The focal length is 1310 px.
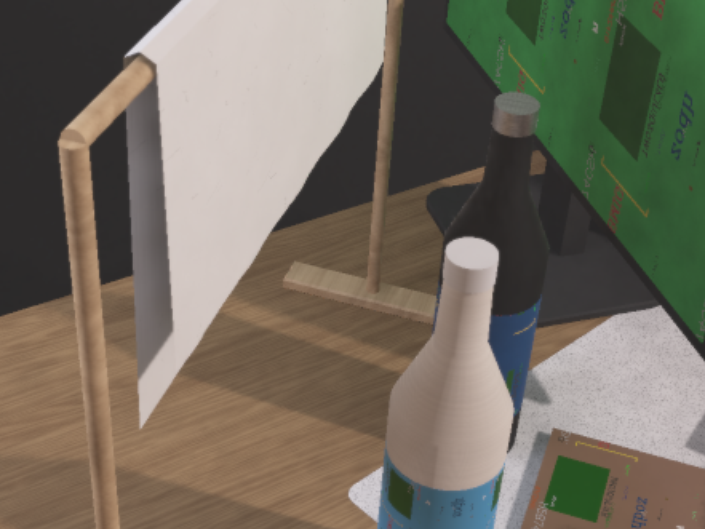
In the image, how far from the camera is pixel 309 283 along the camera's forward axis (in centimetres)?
116.8

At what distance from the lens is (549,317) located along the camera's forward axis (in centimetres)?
115.0

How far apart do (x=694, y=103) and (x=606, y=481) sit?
0.959 feet

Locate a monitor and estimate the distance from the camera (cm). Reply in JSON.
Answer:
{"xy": [640, 77], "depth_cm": 101.3}

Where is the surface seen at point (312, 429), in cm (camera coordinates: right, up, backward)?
(-3.2, -13.1, -103.8)

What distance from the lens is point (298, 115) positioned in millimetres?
783

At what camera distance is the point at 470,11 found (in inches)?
51.88

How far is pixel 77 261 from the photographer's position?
0.556m

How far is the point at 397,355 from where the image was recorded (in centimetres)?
111.4

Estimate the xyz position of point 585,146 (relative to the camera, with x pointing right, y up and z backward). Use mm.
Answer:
(200, 101, -1118)

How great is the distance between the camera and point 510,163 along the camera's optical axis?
2.871 feet

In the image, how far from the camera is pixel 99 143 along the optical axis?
2597mm

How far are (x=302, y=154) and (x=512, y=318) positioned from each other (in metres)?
0.215

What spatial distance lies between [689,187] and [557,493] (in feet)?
0.817
